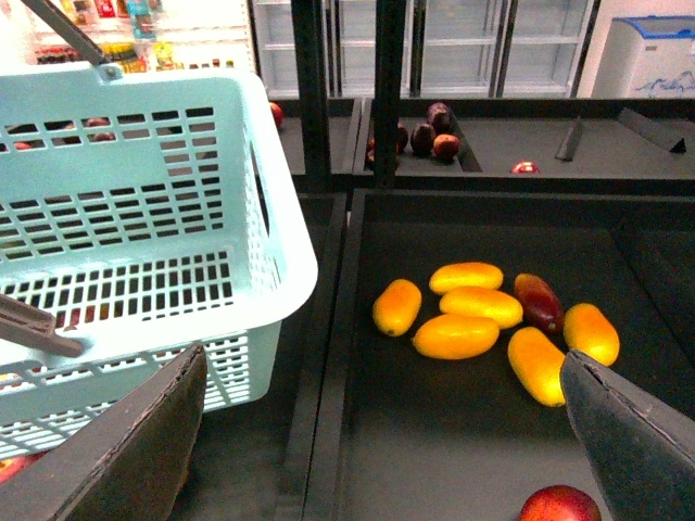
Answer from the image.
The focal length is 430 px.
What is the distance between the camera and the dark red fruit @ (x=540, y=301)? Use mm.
647mm
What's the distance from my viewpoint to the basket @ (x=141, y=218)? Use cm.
45.3cm
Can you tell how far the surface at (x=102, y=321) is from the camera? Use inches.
16.8in
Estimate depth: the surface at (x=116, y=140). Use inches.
15.6in
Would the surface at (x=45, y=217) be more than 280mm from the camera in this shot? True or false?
True
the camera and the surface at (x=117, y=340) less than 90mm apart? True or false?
False
